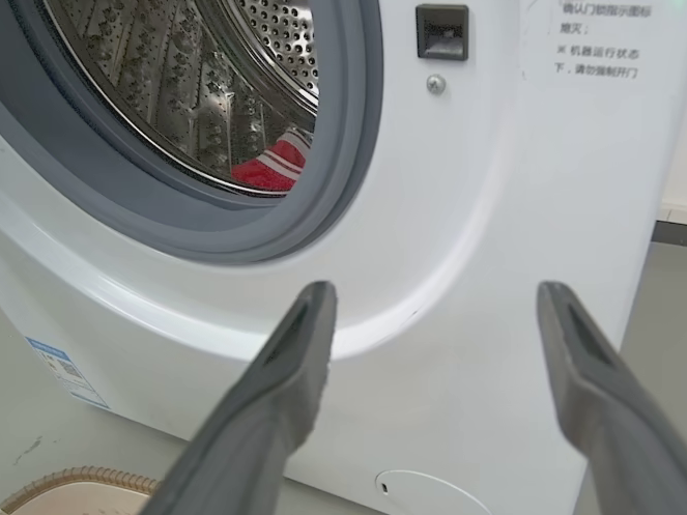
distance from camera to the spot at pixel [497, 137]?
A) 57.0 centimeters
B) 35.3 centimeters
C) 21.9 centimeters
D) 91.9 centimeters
C
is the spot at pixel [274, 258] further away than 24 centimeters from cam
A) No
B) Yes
B
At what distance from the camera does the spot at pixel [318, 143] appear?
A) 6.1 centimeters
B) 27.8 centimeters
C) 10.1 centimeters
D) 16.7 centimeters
B
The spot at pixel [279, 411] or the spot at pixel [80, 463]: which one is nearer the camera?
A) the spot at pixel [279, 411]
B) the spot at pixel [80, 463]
A
